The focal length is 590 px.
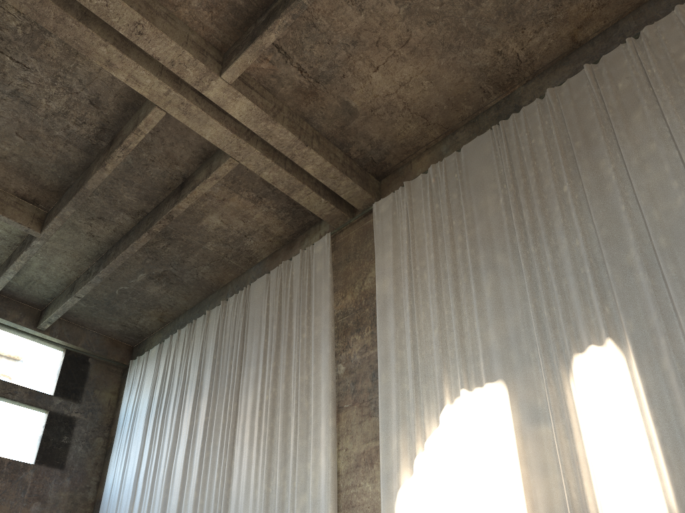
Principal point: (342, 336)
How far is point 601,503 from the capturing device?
5.96 m

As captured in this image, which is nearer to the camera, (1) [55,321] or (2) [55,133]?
(2) [55,133]

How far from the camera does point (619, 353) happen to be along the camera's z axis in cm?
644

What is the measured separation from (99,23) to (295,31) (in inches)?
108

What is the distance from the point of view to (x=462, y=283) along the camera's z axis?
8.45 metres

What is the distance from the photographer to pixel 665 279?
643 centimetres

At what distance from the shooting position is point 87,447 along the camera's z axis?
1494 centimetres

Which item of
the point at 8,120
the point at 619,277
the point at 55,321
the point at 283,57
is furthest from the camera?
the point at 55,321

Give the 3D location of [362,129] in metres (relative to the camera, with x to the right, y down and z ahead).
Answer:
(0.34, -3.55, 10.12)

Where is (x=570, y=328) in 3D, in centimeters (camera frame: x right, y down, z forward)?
(270, -9, 695)

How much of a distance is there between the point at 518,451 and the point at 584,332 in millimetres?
1574

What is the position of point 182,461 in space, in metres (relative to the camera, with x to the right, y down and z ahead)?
(-3.26, 2.57, 11.96)

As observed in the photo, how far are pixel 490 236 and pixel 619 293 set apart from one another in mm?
2257

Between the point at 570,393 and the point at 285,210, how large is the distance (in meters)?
7.13

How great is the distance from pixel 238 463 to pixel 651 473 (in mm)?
6987

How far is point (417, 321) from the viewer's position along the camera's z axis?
344 inches

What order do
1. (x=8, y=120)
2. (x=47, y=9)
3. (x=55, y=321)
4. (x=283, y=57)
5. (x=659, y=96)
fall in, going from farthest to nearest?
(x=55, y=321) → (x=8, y=120) → (x=283, y=57) → (x=47, y=9) → (x=659, y=96)

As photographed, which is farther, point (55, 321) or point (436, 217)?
point (55, 321)

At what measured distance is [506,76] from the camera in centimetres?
923

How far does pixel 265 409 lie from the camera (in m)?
10.7

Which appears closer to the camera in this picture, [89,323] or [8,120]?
[8,120]

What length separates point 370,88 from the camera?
9415 millimetres

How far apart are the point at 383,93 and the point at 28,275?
938 cm
